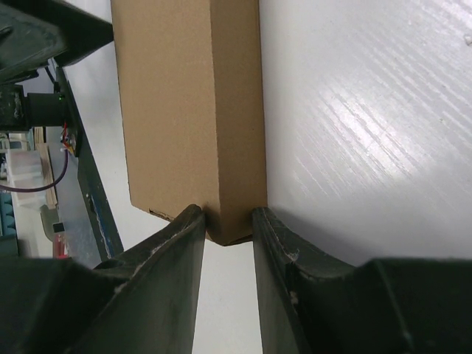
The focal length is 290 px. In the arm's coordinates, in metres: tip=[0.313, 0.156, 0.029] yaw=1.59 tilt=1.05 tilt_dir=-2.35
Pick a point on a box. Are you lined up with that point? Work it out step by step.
Box: pixel (189, 53)
Spot straight below the gripper: (229, 211)
Error right in the picture ≈ -0.017 m
Error up in the picture ≈ 0.078 m
Picture right, in the arm's axes = (cos(yaw), sin(yaw)) = (cos(1.59), sin(1.59)) = (-0.019, 1.000)
Picture up, in the arm's axes = (-sin(yaw), cos(yaw)) = (-1.000, -0.019)
Move = error right * picture right + error up * picture up = -0.017 * (-0.019, 1.000) + 0.078 * (-1.000, -0.019) = (-0.078, -0.018) m
Target = tip + move = (0.313, 0.156) + (-0.078, -0.018) = (0.235, 0.138) m
Distance to move = sqrt((-0.078)^2 + (-0.018)^2) = 0.080 m
Lined up (within 0.02 m)? 0.080 >= 0.02, so no
